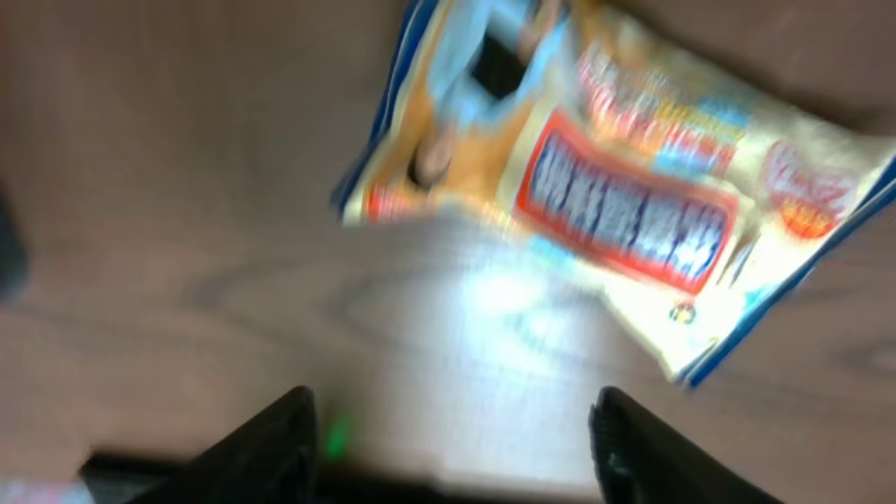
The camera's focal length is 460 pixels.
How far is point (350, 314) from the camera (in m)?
0.288
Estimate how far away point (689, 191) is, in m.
0.218
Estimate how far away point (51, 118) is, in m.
0.250
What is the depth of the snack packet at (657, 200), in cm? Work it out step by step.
True size ≈ 23.4 cm
Endpoints: (390, 75), (807, 271)
Apparent size = sqrt((807 - 390)^2 + (271 - 75)^2) = 461 px
Depth = focal length * true size / apparent size = 460 * 23.4 / 461 = 23.3 cm
